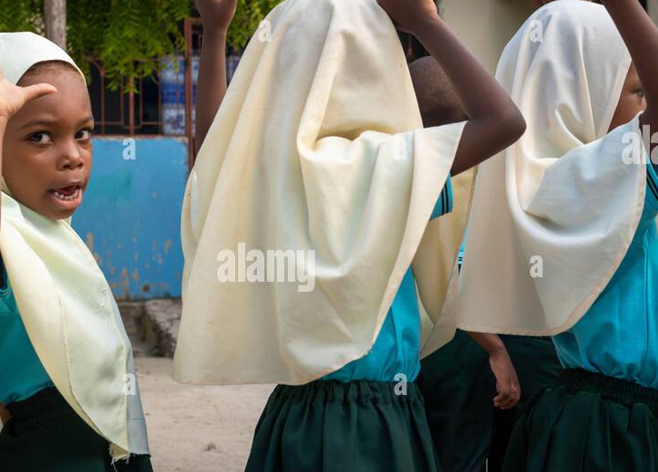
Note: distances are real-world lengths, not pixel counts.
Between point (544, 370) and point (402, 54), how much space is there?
1.31 m

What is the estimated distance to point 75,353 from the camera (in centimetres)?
227

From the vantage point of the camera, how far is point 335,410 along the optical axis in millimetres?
2296

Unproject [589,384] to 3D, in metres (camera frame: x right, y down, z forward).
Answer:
(0.54, 0.31, 2.49)

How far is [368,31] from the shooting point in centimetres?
236

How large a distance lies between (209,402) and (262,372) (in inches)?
197

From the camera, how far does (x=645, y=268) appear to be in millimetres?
2494

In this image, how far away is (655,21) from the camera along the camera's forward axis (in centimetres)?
1118

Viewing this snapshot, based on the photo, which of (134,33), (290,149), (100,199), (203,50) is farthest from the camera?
(100,199)

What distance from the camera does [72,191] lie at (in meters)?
2.43

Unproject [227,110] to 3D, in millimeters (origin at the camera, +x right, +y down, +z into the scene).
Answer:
(-210, -258, 2456)

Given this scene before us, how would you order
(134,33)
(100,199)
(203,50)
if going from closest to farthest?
(203,50)
(134,33)
(100,199)

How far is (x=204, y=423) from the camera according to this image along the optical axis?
266 inches

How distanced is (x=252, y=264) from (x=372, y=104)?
402 millimetres

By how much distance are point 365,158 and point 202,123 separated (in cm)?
68

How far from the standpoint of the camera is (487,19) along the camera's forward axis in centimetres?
1248

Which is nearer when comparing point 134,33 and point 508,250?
point 508,250

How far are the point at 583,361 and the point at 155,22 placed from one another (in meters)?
6.18

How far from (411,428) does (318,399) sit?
0.64ft

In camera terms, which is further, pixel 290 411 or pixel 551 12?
pixel 551 12

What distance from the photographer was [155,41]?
26.9 ft

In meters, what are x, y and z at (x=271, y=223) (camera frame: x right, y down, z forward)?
(-0.12, -0.03, 2.38)

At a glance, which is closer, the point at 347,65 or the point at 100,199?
the point at 347,65
